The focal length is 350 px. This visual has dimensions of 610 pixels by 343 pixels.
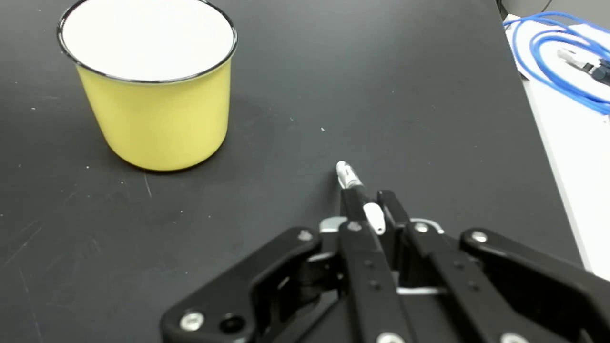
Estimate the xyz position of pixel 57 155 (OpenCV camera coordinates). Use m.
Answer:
(-0.168, -0.012, 0.236)

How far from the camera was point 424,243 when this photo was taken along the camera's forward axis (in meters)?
0.117

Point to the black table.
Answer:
[429, 119]

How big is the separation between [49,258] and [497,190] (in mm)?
326

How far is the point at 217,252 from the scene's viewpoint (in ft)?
0.708

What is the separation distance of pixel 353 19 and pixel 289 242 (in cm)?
39.1

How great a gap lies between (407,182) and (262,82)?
0.159 meters

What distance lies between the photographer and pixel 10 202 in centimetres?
21.0

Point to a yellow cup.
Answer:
(167, 119)

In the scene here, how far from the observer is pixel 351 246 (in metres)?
0.111

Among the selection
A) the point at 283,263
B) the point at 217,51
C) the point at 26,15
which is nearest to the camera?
the point at 283,263

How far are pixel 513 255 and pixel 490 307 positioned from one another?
0.124 feet

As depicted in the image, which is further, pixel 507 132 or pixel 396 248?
pixel 507 132

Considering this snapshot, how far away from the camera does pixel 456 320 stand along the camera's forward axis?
84 mm

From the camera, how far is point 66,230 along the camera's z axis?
8.11 inches

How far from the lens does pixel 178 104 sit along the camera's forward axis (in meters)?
0.197

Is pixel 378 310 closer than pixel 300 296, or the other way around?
pixel 378 310

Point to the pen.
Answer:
[350,175]

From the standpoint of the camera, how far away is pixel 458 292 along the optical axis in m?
0.087

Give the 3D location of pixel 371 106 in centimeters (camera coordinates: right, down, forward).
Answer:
(6.2, -6.4, 33.6)
